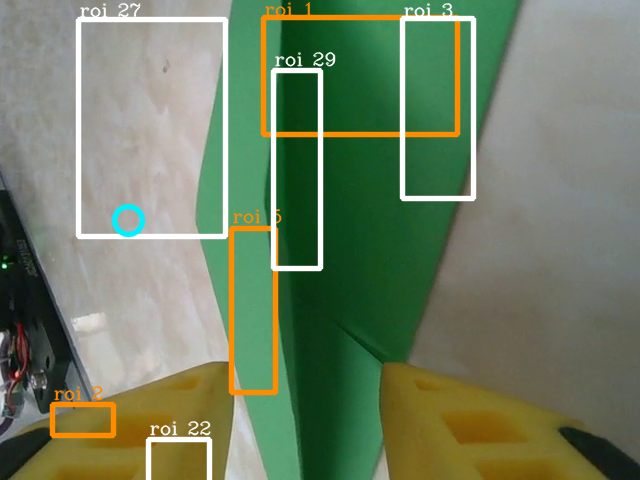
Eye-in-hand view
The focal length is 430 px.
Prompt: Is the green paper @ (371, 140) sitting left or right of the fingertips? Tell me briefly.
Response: right

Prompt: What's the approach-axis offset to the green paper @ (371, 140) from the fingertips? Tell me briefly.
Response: About 38 millimetres.

